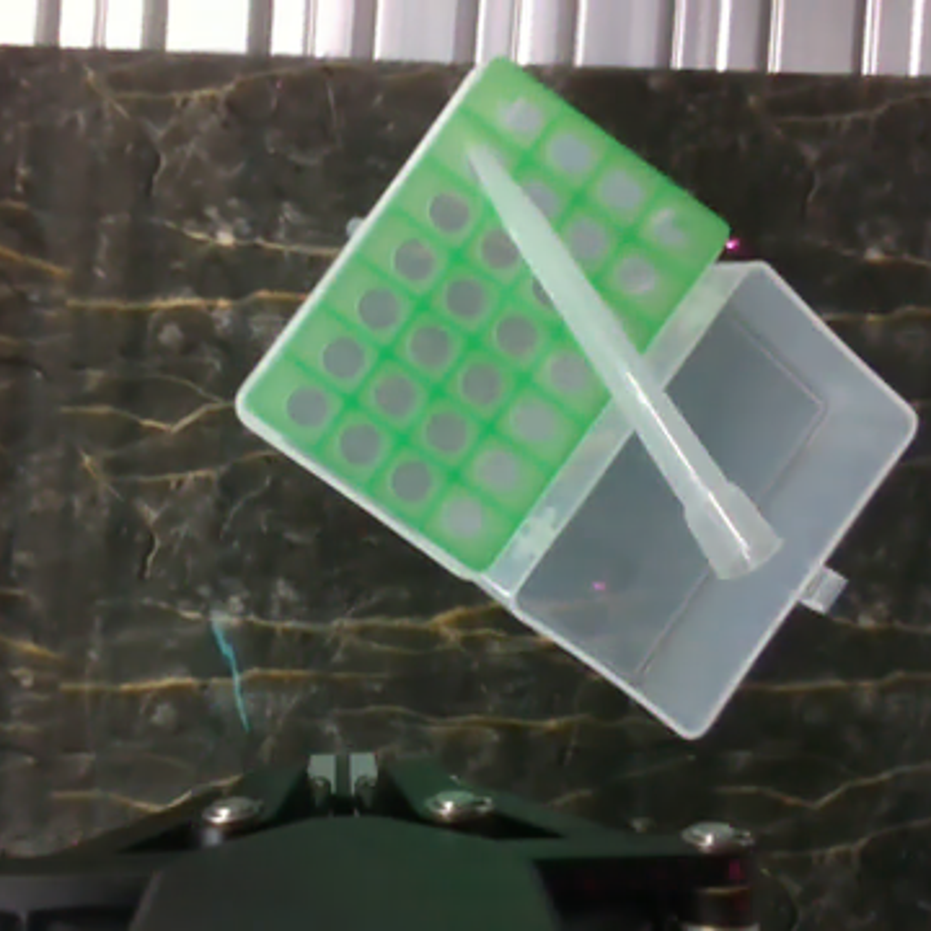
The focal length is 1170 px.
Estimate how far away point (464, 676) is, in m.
0.458
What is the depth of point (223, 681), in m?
0.450
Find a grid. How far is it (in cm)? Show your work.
Pixel: (428, 389)
Opposite edges: (353, 495), (612, 140)
Apparent size = sqrt((612 - 353)^2 + (495 - 140)^2) = 439 px
True size ≈ 12.2 cm
Depth = focal length * true size / apparent size = 1170 * 12.2 / 439 = 32.5 cm
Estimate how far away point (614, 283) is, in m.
0.324
